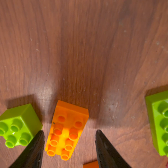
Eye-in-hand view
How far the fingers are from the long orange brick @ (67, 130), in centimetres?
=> 0.9 cm
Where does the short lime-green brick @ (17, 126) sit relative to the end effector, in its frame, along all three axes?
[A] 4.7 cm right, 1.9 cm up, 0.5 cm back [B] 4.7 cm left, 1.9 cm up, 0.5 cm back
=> [B] 4.7 cm left, 1.9 cm up, 0.5 cm back
